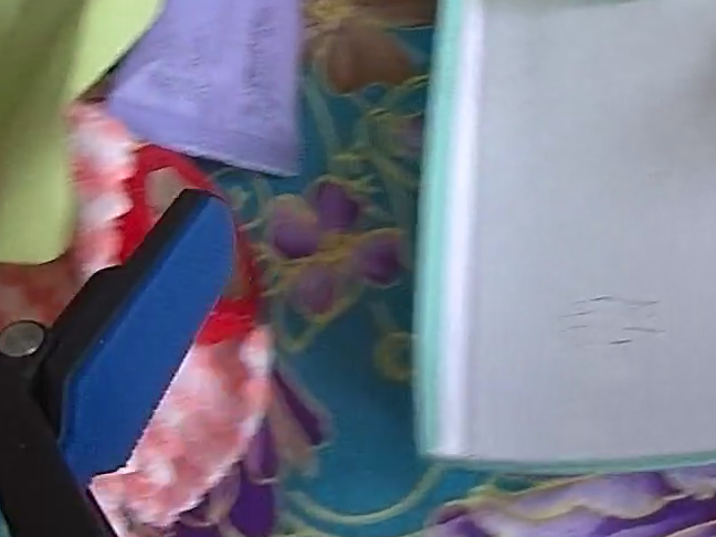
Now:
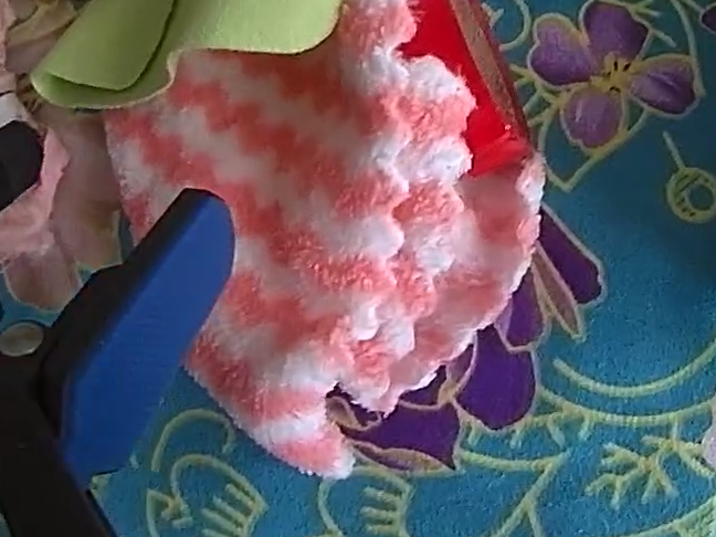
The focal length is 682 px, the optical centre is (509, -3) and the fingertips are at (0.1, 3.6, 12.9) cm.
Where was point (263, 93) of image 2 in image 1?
[56, 278]
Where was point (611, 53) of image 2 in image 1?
[333, 230]
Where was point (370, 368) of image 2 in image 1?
[142, 493]
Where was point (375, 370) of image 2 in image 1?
[146, 495]
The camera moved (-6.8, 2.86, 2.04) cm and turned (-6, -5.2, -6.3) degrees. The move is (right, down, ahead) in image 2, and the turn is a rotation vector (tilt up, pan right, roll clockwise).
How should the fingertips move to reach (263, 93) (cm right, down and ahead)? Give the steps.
Same point in image 1: (56, 278)
Lens distortion: too large to triangulate
Depth by eye ≈ 15.5 cm
Right of the camera ≈ -5.9 cm
Down from the camera ≈ 2.3 cm
Offset = (right, down, depth) - fingertips = (-5.9, 2.3, 15.5) - (0.1, 3.6, 12.9) = (-6.0, -1.3, 2.6) cm
Between the fingers? no
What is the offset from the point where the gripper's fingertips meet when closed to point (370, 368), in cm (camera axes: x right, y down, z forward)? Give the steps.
Same point in image 1: (142, 493)
Lens distortion: too large to triangulate
Depth by eye ≈ 12.2 cm
Right of the camera ≈ -2.8 cm
Down from the camera ≈ 7.6 cm
Offset = (right, down, depth) - fingertips = (-2.8, 7.6, 12.2) - (0.1, 3.6, 12.9) = (-2.9, 4.0, -0.7) cm
Between the fingers? no
